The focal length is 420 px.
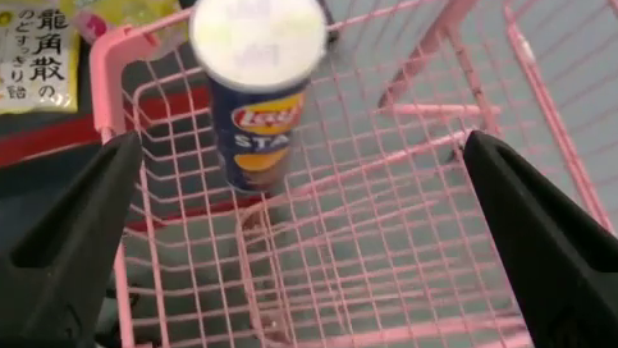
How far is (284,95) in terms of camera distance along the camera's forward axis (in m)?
0.209

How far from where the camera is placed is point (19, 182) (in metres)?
0.876

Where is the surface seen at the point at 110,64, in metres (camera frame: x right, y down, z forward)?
(-0.146, -0.080, 0.295)

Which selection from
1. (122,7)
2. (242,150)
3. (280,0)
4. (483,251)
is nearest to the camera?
(280,0)

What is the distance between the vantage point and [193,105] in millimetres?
522

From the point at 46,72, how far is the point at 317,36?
450 millimetres

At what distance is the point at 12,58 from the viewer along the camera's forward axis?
0.497 m

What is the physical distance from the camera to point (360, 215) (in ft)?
3.092

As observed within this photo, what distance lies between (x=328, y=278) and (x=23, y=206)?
67.6cm

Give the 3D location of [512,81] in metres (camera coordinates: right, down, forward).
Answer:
(0.456, -0.210, 1.003)

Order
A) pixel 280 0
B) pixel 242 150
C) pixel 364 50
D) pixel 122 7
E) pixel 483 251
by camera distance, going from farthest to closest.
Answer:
1. pixel 364 50
2. pixel 483 251
3. pixel 122 7
4. pixel 242 150
5. pixel 280 0

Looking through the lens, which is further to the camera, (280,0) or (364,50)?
(364,50)

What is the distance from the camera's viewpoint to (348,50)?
112.0 centimetres

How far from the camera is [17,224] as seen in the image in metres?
0.850

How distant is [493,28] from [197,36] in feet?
3.324

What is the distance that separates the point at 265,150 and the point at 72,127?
359 mm

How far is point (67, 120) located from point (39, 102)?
0.040 m

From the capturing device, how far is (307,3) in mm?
207

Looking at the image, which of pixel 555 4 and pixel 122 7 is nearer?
pixel 122 7

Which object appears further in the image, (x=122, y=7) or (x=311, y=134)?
(x=311, y=134)

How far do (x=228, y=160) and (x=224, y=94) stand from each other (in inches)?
4.13

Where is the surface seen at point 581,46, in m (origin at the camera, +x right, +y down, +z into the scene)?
(0.635, -0.301, 1.054)

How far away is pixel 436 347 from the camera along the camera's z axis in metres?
0.909
